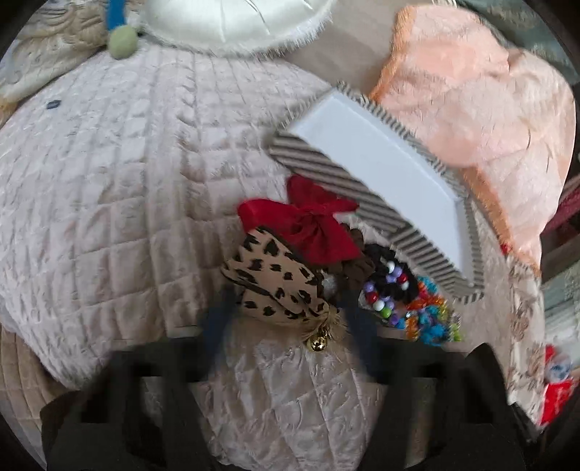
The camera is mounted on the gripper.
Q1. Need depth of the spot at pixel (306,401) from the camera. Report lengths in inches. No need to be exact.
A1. Approximately 5 inches.

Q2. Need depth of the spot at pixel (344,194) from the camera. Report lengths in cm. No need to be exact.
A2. Approximately 20 centimeters.

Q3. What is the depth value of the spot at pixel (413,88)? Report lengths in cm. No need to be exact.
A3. Approximately 33 centimeters.

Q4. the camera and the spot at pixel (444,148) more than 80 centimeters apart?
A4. No.

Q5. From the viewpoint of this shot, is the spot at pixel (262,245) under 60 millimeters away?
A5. No.

